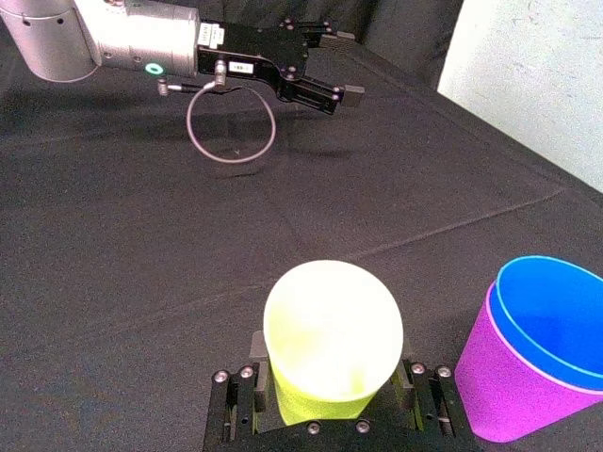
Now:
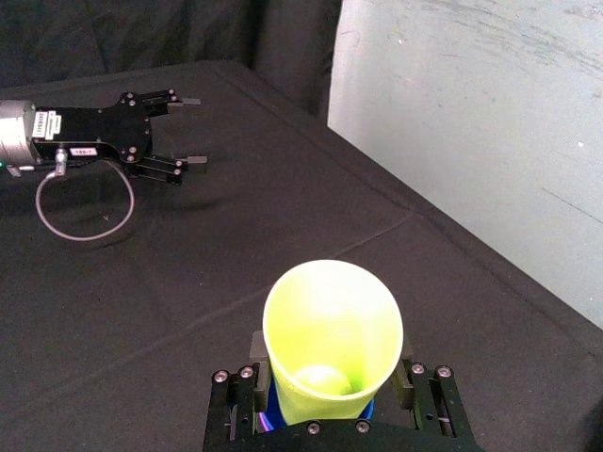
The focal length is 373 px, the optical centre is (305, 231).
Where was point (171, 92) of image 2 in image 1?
[325, 24]
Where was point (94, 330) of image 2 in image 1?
[234, 250]
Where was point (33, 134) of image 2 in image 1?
[198, 41]
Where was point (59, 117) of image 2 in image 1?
[222, 30]
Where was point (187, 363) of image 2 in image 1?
hidden
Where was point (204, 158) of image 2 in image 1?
[362, 89]
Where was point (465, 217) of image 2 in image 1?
hidden
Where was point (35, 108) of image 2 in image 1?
[200, 20]
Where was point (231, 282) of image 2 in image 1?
[373, 226]
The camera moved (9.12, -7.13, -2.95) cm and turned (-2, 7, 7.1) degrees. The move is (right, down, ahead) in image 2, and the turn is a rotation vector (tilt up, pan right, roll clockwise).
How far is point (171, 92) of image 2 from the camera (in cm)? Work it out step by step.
Match in image 1: (325, 24)
Lens distortion: small
Corrected for the turn = (325, 24) rotated by (2, -7, -7.1) degrees = (252, 7)
Disparity in y = 7 - 92 = -85 px
Pixels from centre = 7 - 231 = -224 px
Depth = (focal length * move down - pixels from centre * move ahead) / disparity = (373 * (-7.13) - (-224) * (-2.95)) / (-85) = (-2659.49 - 660.8) / (-85) = -3320.29 / (-85) = 39.1 cm
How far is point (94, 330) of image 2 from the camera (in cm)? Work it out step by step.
Match in image 1: (234, 250)
Lens distortion: small
Corrected for the turn = (234, 250) rotated by (2, -7, -7.1) degrees = (188, 249)
Disparity in x = 188 - 94 = 94 px
Pixels from centre = 188 - 305 = -117 px
Depth = (focal length * move right - pixels from centre * move ahead) / disparity = (373 * 9.12 - (-117) * (-2.95)) / 94 = (3401.76 - 345.15) / 94 = 3056.61 / 94 = 32.5 cm
